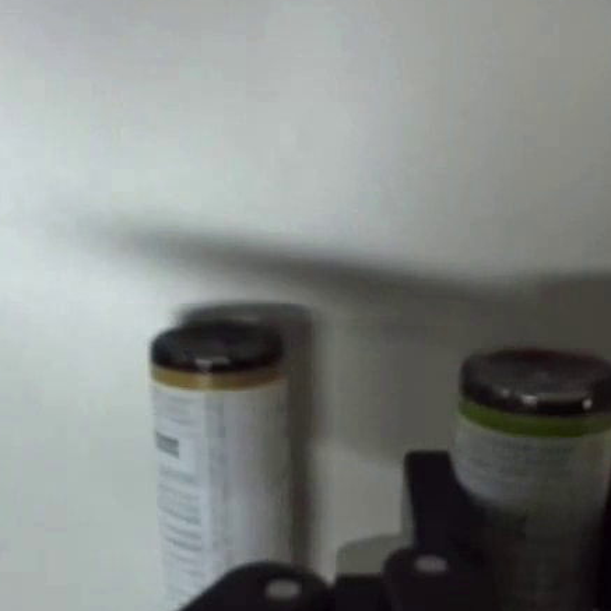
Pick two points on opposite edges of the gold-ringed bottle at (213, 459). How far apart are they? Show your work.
Physical size ≈ 2.4 cm
Edges: (157, 464), (292, 454)
Size in pixels = √((292 - 157)² + (464 - 454)²) = 135 px
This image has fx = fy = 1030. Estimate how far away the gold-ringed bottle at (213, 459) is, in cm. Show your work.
Depth = focal length × physical size / size in pixels = 1030 × 2.4 / 135 = 18.3 cm
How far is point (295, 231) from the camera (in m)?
0.188
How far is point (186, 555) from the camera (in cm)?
18.6
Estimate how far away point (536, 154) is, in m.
0.183
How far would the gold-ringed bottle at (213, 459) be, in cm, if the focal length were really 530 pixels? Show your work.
Depth = focal length × physical size / size in pixels = 530 × 2.4 / 135 = 9.4 cm
